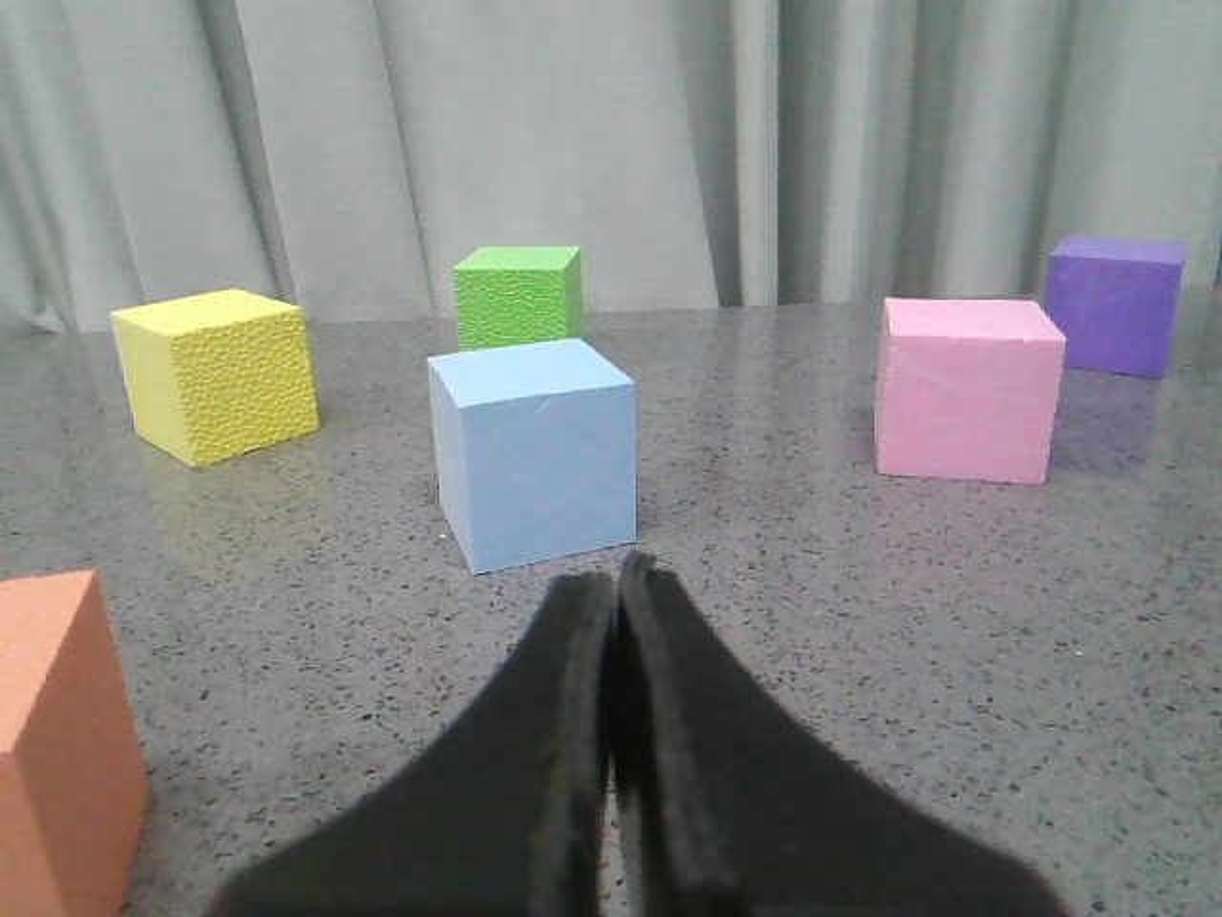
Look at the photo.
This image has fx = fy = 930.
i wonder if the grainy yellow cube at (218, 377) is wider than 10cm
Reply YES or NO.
NO
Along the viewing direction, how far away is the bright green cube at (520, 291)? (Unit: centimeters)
49.7cm
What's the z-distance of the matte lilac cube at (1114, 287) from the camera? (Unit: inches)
18.9in
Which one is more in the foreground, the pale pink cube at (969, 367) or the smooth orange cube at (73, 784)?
the smooth orange cube
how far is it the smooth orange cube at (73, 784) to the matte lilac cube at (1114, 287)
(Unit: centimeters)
48.6cm
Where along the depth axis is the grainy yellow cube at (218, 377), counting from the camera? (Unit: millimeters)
404mm
